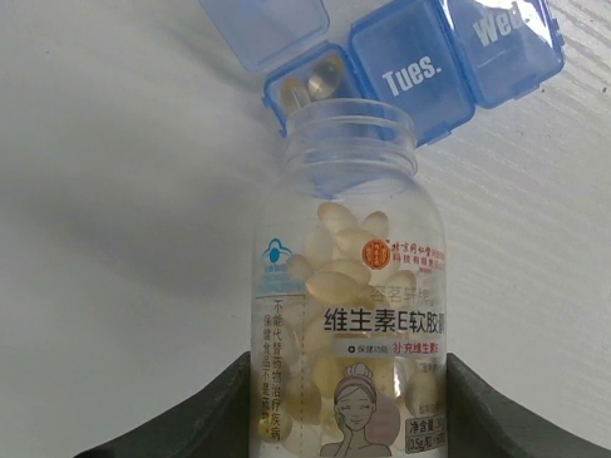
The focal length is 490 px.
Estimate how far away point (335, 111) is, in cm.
11.8
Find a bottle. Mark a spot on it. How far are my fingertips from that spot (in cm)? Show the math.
Where the fingertips would meet: at (353, 362), depth ~ 14.9 cm
Bottle: at (350, 353), depth ~ 10.5 cm
Ahead = object depth - fingertip depth = 10.5 - 14.9 = -4.4 cm
Right of the fingertips ~ 0.0 cm
Down from the fingertips ~ -0.7 cm
Total distance = sqrt(ahead**2 + right**2 + down**2) = sqrt((-4.4)**2 + 0.0**2 + (-0.7)**2) = 4.5 cm
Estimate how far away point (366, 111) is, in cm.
11.9
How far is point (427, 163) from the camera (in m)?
0.173
